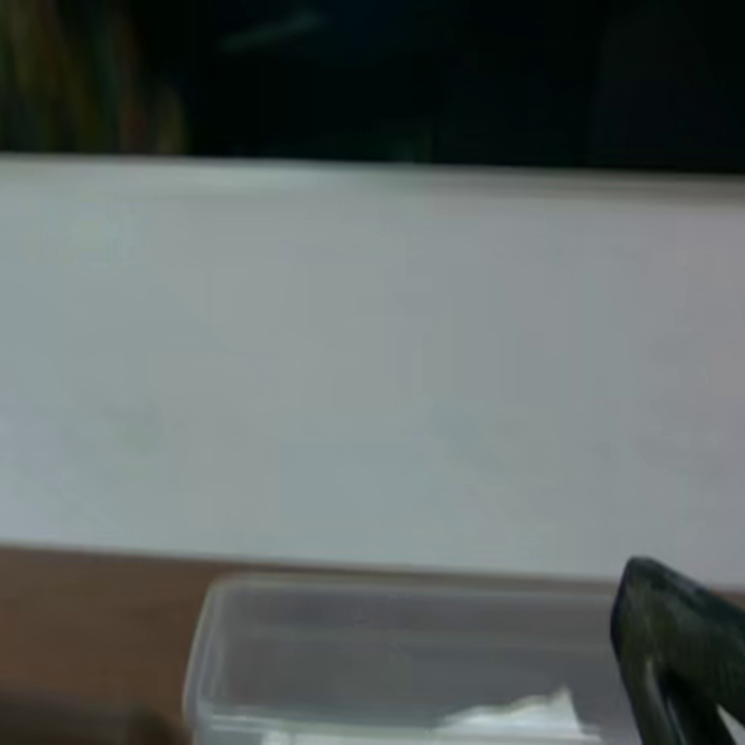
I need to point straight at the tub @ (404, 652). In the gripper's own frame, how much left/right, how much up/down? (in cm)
Right: 7.9 cm; down: 25.8 cm.
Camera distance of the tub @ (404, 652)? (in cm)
41.2 cm.
